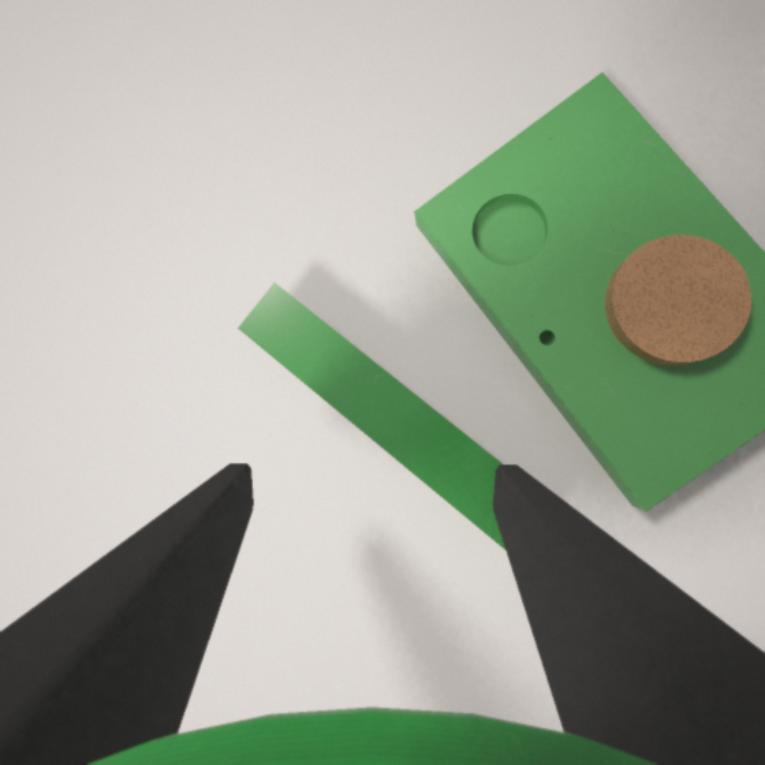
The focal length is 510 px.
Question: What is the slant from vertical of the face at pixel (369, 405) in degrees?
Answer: 90°

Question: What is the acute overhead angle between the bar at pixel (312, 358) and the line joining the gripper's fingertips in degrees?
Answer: 39°

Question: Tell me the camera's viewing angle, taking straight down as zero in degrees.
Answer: 9°

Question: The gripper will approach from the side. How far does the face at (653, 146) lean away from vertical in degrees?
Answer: 90°

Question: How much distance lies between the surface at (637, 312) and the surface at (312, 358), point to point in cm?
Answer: 10 centimetres

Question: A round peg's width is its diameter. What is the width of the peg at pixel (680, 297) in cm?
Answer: 4 centimetres

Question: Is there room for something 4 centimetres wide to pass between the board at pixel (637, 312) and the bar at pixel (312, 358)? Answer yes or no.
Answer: No

